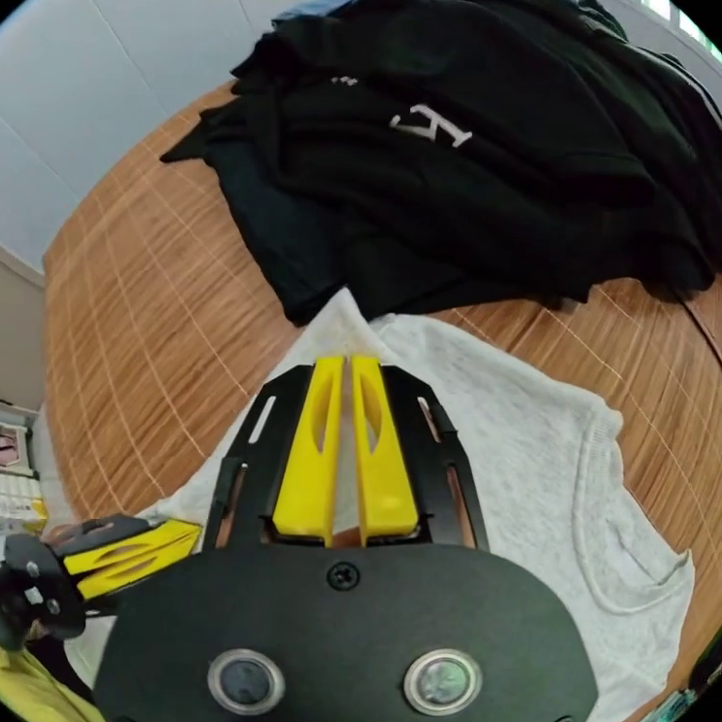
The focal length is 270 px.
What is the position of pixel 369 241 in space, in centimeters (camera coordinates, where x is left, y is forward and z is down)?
(-0.7, 19.4, -9.1)

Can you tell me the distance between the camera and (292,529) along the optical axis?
0.06 meters

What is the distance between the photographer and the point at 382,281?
0.19 meters

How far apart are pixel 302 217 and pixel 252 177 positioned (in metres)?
0.12

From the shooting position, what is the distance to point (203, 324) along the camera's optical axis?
23.2 cm

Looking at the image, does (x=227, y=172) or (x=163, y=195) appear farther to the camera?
(x=163, y=195)

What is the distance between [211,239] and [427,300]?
25.6 centimetres

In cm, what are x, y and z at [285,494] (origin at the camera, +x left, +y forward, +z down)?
(2.0, 6.5, 3.5)

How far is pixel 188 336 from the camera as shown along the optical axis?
230 mm

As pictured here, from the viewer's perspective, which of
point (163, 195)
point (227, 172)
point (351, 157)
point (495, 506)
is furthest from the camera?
point (163, 195)

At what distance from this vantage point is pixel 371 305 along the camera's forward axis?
0.607ft

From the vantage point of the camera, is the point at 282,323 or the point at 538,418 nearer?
the point at 538,418

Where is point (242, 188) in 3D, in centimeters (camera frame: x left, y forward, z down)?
(13.3, 25.5, -19.9)

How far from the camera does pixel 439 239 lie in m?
0.19

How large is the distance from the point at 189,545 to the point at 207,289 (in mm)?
236

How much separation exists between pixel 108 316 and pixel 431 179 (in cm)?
41.3

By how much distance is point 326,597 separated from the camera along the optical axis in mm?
39

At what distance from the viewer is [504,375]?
0.595ft

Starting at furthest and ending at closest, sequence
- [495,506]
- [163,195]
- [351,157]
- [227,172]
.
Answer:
[163,195], [227,172], [351,157], [495,506]

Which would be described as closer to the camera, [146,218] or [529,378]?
[529,378]

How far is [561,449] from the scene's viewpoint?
16.4 cm

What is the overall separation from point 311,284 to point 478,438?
16.5 cm

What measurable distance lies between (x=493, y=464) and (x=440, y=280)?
0.14 metres
